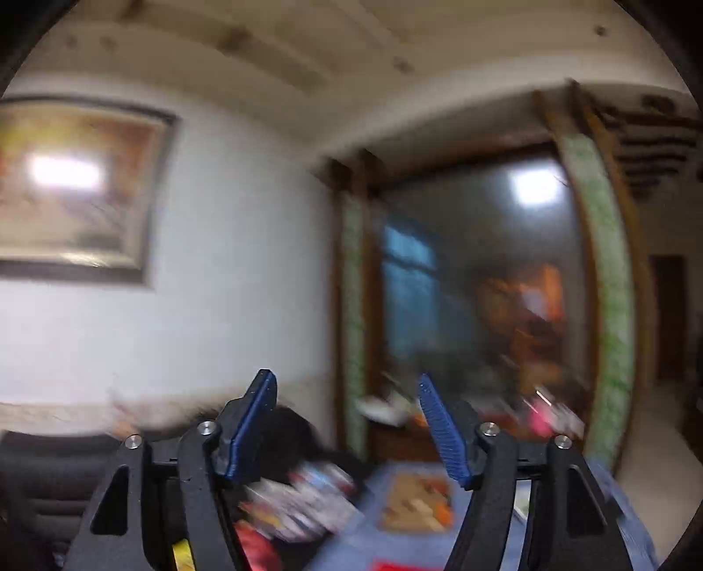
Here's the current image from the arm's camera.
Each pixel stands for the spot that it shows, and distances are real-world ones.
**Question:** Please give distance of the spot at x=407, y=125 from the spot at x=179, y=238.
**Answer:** It's about 1.48 m.

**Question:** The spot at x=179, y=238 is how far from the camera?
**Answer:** 1.17 m or so.

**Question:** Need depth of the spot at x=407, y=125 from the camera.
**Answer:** I'd say 1.40 m.

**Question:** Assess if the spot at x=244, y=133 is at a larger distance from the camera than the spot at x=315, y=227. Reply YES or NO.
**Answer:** NO

